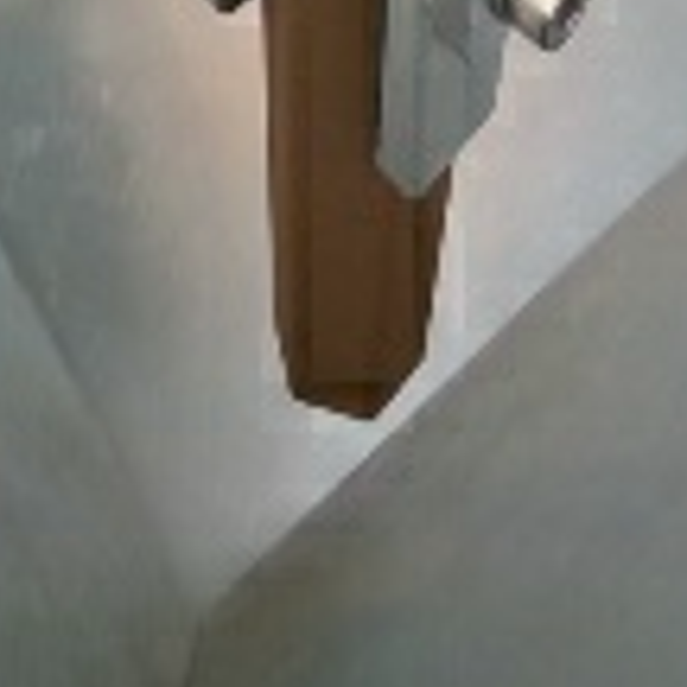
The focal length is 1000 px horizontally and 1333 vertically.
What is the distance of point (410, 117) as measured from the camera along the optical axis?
127 millimetres

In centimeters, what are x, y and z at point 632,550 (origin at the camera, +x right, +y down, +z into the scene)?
(5.7, 3.0, 20.2)

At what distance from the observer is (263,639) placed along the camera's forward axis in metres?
0.238

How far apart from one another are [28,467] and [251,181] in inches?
4.40

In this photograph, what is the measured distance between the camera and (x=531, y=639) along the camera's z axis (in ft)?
0.645

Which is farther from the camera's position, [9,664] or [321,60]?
[9,664]

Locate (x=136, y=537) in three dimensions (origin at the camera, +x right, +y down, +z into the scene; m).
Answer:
(-0.054, 0.038, 0.260)

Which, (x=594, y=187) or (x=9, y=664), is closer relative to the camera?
(x=9, y=664)

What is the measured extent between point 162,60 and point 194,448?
11.2cm

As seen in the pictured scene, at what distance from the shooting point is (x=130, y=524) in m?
0.261

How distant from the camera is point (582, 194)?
1.100 feet

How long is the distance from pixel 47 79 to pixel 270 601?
0.538 feet

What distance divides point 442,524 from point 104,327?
11.8 cm

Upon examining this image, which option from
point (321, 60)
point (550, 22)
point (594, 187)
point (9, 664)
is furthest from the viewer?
point (594, 187)

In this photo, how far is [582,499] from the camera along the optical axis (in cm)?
22.2

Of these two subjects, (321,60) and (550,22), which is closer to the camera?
(550,22)

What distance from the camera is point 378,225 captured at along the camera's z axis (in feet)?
0.521

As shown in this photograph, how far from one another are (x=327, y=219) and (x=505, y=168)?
0.626 ft

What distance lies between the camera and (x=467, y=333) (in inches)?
12.26

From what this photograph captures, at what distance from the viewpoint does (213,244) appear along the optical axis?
12.34 inches

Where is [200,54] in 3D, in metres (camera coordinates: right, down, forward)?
(-0.050, -0.077, 0.342)

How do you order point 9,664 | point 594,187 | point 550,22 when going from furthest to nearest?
1. point 594,187
2. point 9,664
3. point 550,22

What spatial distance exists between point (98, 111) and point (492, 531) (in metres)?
0.178
